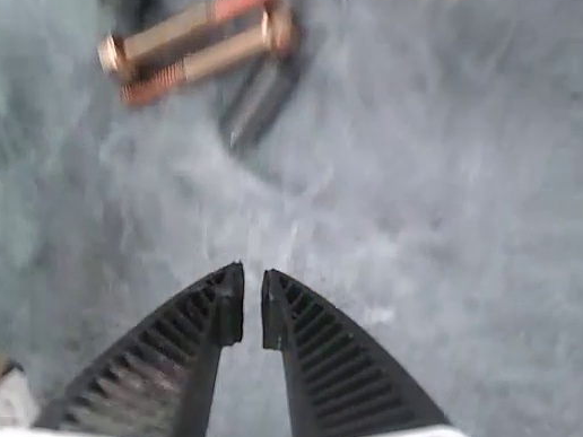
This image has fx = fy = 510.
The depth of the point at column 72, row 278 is 24.0 centimetres.
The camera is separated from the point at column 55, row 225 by 23.1 centimetres.
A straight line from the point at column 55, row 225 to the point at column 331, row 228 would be 12.4 centimetres long.
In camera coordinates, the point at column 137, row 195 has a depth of 22.6 centimetres.
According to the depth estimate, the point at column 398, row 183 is 22.0 centimetres from the camera.
